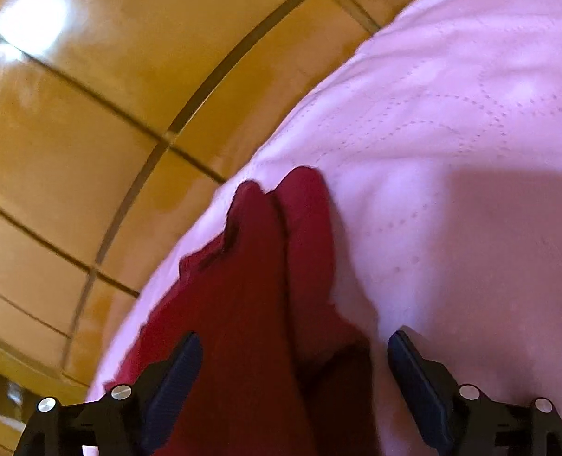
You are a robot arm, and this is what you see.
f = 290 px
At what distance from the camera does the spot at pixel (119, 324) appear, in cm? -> The distance between the lens and the spot at pixel (119, 324) is 72.6 centimetres.
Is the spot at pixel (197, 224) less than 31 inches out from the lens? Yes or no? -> Yes
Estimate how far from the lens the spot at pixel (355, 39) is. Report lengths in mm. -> Looking through the camera, the spot at pixel (355, 39) is about 413 millimetres away.
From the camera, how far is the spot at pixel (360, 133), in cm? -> The spot at pixel (360, 133) sits 23.2 centimetres from the camera.
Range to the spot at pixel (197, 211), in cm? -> The spot at pixel (197, 211) appears at a camera distance of 57.0 centimetres.
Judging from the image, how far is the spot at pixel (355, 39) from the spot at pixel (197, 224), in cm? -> The direct distance between the spot at pixel (355, 39) and the spot at pixel (197, 224) works out to 41.2 centimetres.
